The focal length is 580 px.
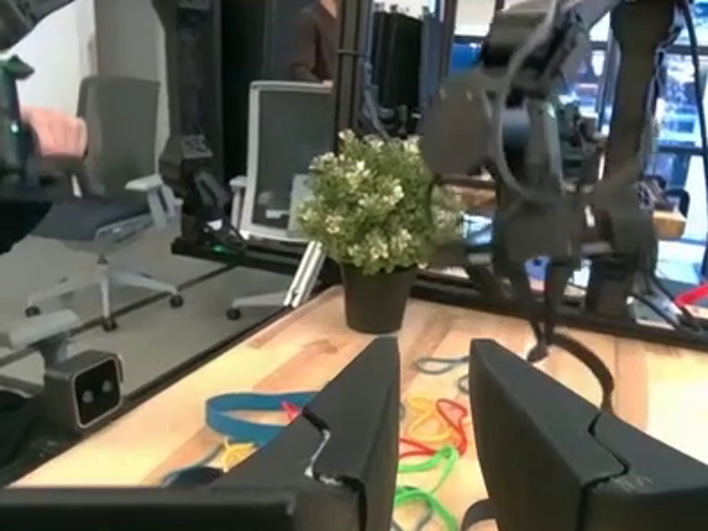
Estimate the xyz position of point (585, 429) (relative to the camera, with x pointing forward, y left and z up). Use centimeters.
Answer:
(6.9, -2.8, -2.0)

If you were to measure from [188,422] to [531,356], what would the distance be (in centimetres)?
34.9

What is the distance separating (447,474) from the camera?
41.2 cm

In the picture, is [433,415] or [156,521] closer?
[156,521]

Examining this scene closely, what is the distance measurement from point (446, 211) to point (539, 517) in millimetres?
531

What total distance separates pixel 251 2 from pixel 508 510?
390.2 cm

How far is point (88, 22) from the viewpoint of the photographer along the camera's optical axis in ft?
12.211

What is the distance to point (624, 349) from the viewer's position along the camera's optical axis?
649 millimetres

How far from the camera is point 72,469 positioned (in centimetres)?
40.2

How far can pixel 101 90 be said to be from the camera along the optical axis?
264.6cm

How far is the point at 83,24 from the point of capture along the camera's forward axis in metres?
3.672

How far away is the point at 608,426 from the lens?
0.231 feet

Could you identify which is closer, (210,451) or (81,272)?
(210,451)

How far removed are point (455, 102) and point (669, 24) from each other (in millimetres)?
327

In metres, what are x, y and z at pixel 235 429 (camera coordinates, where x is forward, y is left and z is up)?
(0.438, 0.087, -0.122)

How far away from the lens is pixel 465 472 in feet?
1.363

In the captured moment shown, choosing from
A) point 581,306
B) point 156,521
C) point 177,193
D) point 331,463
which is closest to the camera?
point 156,521

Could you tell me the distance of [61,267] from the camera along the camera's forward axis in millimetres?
3270

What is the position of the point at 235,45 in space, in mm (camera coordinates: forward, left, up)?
(3687, 733, 1369)

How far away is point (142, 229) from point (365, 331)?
2.467 meters

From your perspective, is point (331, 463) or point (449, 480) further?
point (449, 480)

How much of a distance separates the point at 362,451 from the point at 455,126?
1.229 ft

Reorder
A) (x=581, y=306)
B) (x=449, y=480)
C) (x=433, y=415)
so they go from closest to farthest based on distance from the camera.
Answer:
(x=449, y=480) → (x=433, y=415) → (x=581, y=306)
